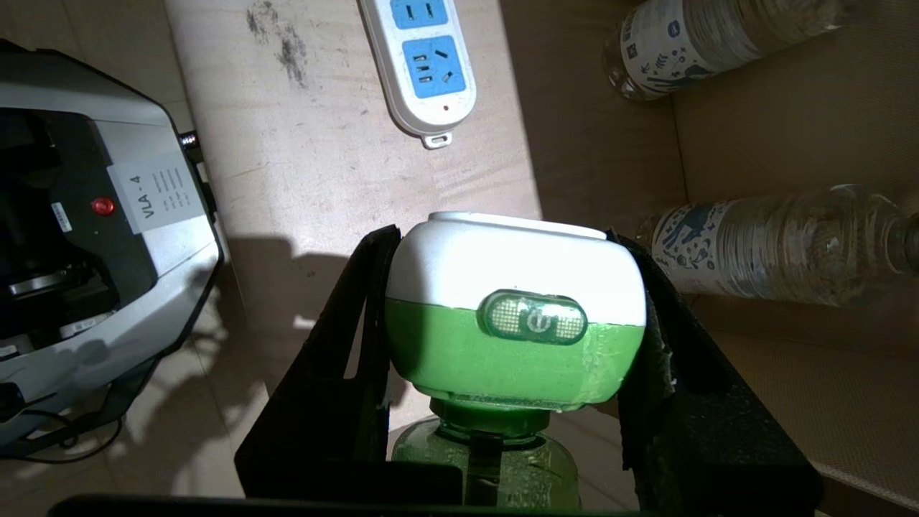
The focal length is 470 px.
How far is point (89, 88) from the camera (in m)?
0.643
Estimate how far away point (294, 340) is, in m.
0.270
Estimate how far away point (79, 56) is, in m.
0.774
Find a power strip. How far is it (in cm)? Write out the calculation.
Pixel: (413, 26)
Edge pixels: (380, 79), (468, 55)
Span in pixels = sqrt((468 - 380)**2 + (79 - 55)**2) = 91 px
True span ~ 5.6 cm
Distance from the camera = focal length * true span / span in pixels = 470 * 5.6 / 91 = 28.9 cm
